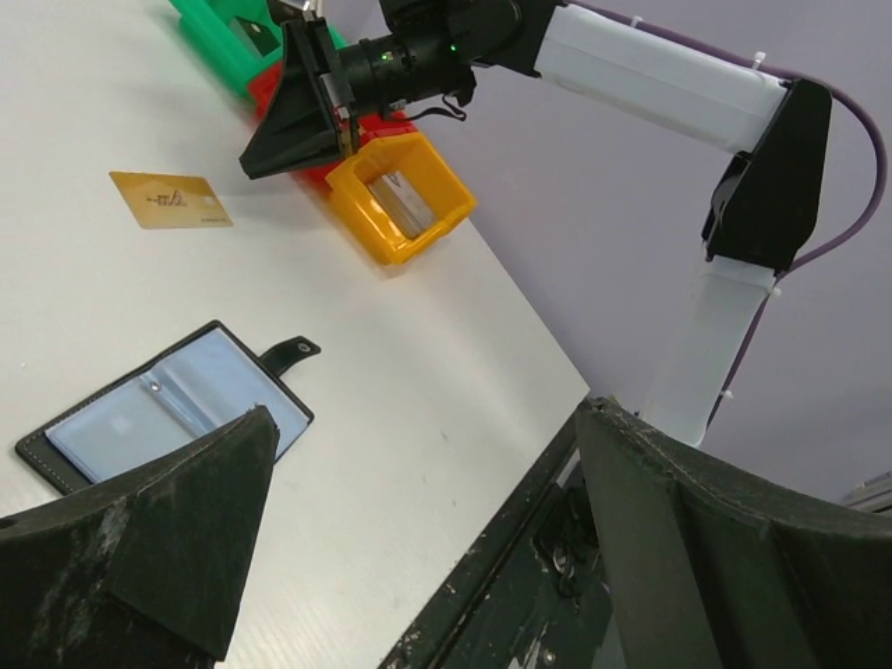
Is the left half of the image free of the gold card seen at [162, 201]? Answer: no
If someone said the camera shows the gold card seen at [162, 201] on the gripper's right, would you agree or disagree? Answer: disagree
